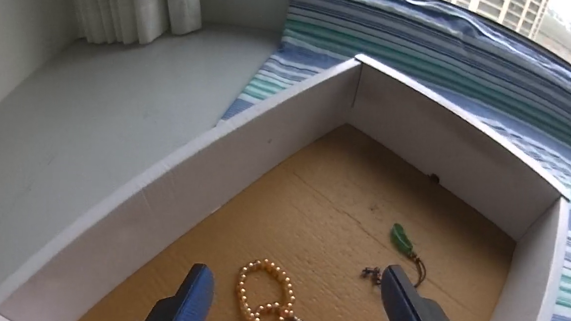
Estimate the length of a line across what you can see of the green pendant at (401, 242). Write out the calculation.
Physical span: about 3.6 cm
Edge pixels: (392, 226), (409, 256)
Span in pixels = sqrt((409 - 392)^2 + (256 - 226)^2) = 34 px
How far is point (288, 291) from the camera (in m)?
0.259
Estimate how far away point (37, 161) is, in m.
0.348
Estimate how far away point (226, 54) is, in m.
0.534
